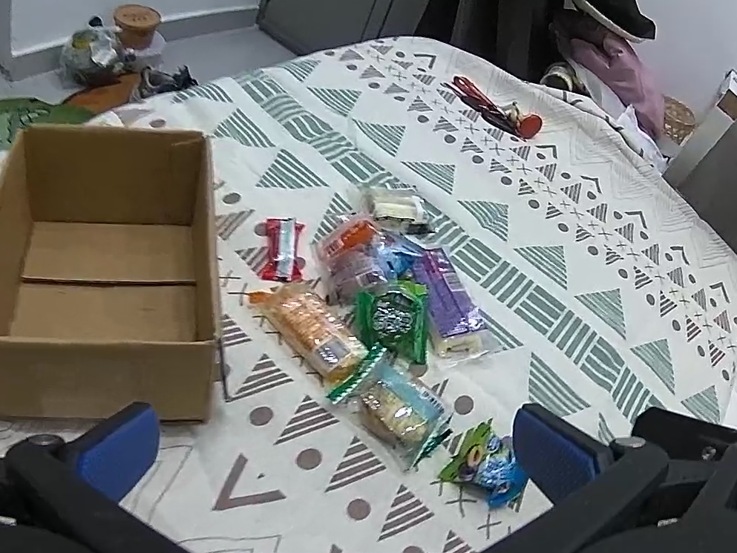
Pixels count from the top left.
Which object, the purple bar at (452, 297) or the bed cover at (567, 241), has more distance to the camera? bed cover
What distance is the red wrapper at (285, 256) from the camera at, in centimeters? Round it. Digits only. 44
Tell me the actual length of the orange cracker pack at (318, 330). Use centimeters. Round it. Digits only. 8
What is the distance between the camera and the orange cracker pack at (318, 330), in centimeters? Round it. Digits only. 39
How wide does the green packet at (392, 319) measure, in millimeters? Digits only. 58
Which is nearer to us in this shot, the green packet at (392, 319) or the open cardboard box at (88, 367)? open cardboard box
